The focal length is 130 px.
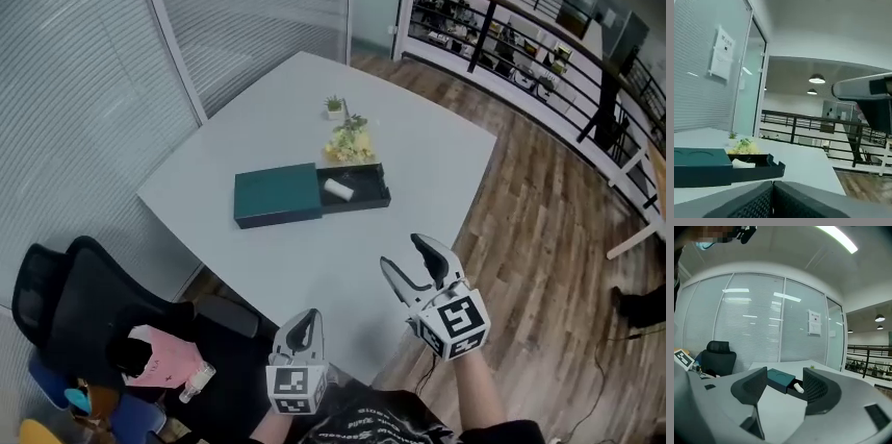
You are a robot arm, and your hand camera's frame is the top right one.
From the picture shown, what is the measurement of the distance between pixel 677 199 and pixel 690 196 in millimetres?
37

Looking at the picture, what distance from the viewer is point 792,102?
4.24m

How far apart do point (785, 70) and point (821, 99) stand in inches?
57.83

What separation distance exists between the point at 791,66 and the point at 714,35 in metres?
3.31

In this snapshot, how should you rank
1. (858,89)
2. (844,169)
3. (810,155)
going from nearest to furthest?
(858,89) < (810,155) < (844,169)

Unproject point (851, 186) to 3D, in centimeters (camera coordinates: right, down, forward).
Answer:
(113.6, 123.9, 190.6)

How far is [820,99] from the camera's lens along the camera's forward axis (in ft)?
13.48

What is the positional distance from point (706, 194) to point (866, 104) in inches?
16.55

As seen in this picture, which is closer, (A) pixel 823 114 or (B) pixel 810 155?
(B) pixel 810 155

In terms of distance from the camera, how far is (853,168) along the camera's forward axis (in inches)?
100.38

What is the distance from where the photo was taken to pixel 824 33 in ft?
8.78

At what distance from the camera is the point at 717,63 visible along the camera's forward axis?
3.899ft

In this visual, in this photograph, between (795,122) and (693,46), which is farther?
(795,122)

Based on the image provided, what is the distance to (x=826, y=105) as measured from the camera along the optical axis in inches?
159.92

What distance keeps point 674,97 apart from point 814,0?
349.2cm

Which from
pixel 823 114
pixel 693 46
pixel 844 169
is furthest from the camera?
pixel 823 114

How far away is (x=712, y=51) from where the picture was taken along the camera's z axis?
110.1 cm

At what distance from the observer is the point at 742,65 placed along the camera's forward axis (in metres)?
1.69

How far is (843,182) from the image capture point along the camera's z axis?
2030mm

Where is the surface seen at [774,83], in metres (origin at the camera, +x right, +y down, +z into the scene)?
(-0.268, -0.825, 4.331)

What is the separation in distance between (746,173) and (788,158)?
1.116ft

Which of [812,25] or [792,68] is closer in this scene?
[812,25]

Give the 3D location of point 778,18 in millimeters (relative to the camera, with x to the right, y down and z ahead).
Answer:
(-84, -2097, 2829)
